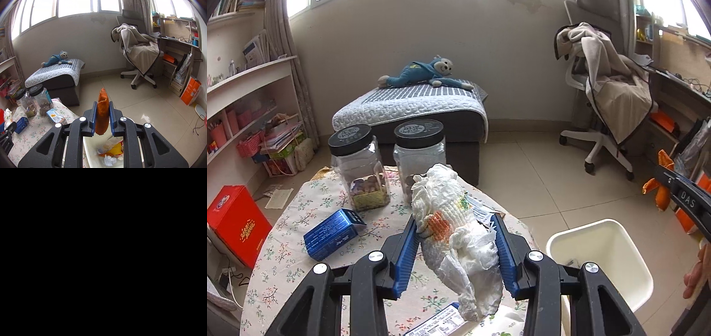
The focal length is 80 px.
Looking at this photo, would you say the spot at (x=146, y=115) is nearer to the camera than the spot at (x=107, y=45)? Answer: Yes
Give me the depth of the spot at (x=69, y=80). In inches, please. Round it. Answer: Approximately 23 inches
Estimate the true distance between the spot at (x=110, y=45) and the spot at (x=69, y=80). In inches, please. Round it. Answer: Approximately 34 inches
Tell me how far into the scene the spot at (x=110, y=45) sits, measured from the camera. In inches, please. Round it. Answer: Approximately 45 inches
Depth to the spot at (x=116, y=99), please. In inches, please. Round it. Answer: Approximately 33 inches
